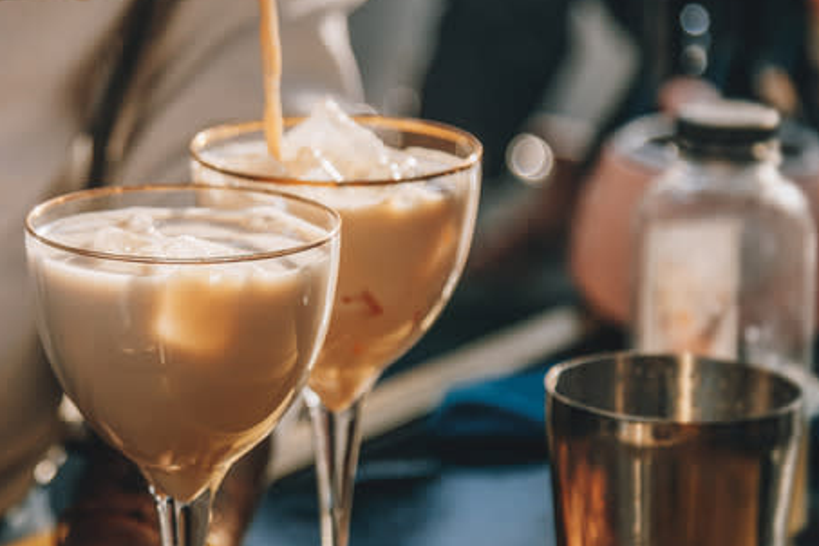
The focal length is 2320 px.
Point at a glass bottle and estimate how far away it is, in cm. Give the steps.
Location: (729, 252)
Endpoints: (704, 103), (794, 534)
Size in the image = √((794 - 704)² + (534 - 103)²) = 440 px
Actual size ≈ 18.1 cm
Depth = focal length × actual size / size in the image = 2320 × 18.1 / 440 = 95.4 cm
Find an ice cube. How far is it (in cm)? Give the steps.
Location: (335, 147)
Endpoints: (282, 138), (391, 160)
Size in the image = √((391 - 282)² + (160 - 138)²) = 111 px
Actual size ≈ 3.8 cm
Depth = focal length × actual size / size in the image = 2320 × 3.8 / 111 = 79.4 cm
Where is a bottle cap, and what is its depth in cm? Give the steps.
Location: (727, 129)
Endpoints: (677, 127), (776, 129)
Size in the image = √((776 - 677)² + (129 - 127)²) = 99 px
Actual size ≈ 4.0 cm
Depth = focal length × actual size / size in the image = 2320 × 4.0 / 99 = 93.7 cm
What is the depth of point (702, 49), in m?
1.188
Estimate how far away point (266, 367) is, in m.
0.712
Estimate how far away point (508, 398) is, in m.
0.986
